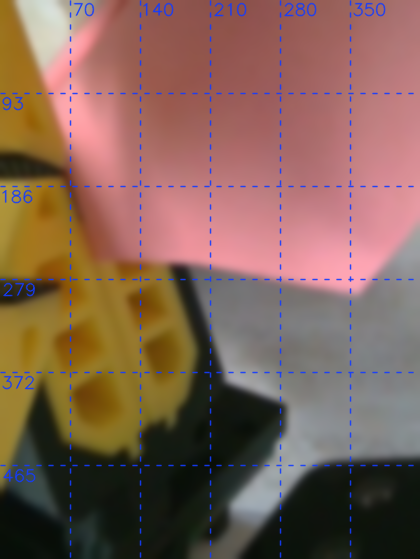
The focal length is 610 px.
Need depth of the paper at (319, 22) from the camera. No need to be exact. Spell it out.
four inches

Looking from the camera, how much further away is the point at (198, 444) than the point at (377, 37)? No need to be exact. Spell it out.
two inches

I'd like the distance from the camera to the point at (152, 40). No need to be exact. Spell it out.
four inches

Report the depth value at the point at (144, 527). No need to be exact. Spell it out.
five inches

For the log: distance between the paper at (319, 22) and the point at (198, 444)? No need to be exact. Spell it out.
four inches

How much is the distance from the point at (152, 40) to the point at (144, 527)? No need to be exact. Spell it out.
four inches

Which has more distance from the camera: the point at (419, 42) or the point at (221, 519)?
the point at (221, 519)

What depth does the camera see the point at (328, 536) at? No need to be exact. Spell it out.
four inches

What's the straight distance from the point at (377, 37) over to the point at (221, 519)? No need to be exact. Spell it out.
five inches

